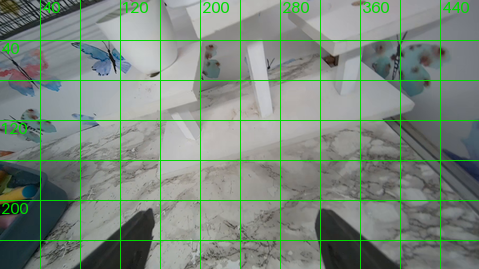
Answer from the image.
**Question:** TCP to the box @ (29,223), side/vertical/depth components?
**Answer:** Left by 345 millimeters, then down by 195 millimeters, then forward by 132 millimeters.

